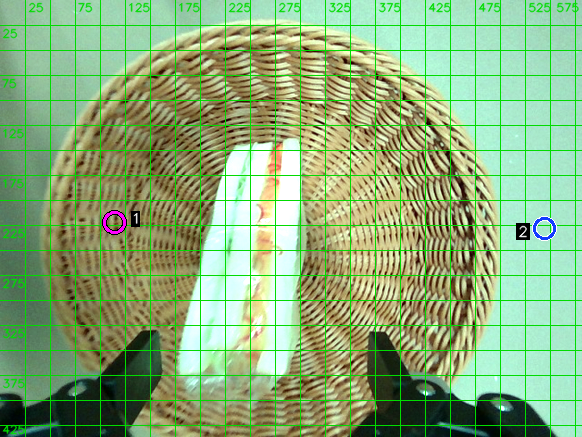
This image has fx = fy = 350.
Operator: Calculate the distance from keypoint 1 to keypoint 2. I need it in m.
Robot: Roughly 0.325 m.
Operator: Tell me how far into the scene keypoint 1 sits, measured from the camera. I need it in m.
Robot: Roughly 0.259 m.
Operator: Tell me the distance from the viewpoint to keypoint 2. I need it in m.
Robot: Roughly 0.269 m.
